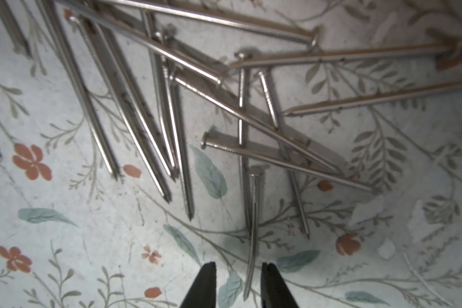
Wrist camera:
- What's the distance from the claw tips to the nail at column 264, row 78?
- The nail at column 264, row 78 is 8.2 centimeters away.
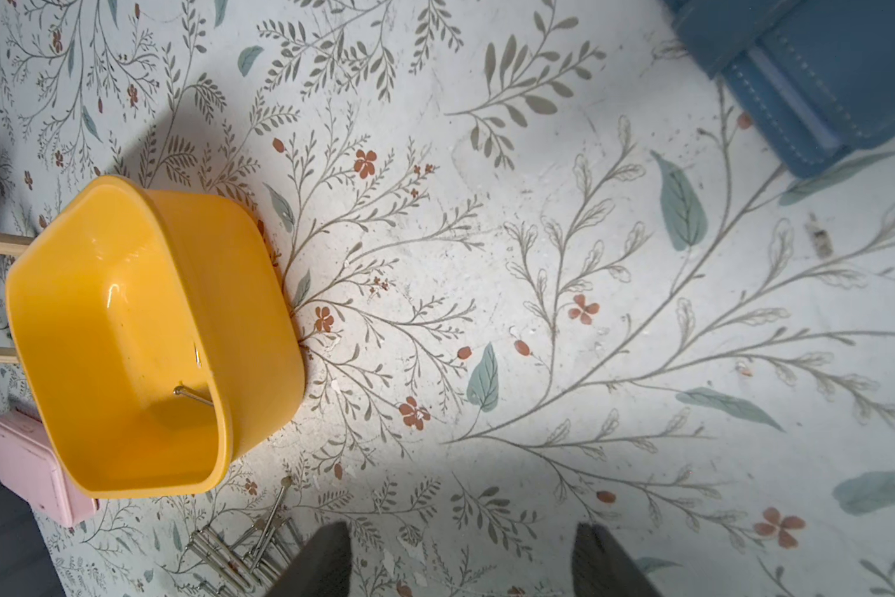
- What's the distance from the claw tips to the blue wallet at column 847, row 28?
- The blue wallet at column 847, row 28 is 15.9 centimeters away.
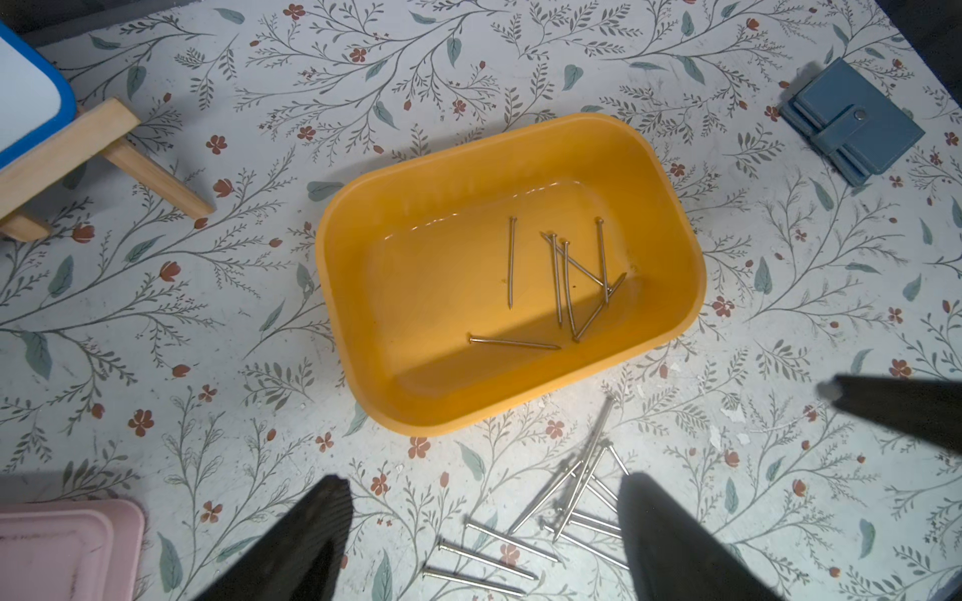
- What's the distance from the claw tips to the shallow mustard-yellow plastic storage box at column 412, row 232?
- The shallow mustard-yellow plastic storage box at column 412, row 232 is 21.8 centimeters away.
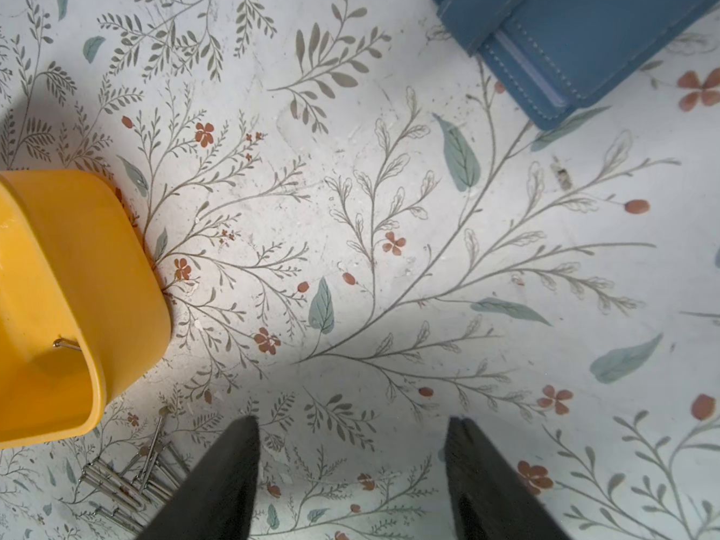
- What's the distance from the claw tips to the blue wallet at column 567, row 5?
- The blue wallet at column 567, row 5 is 14.6 centimeters away.
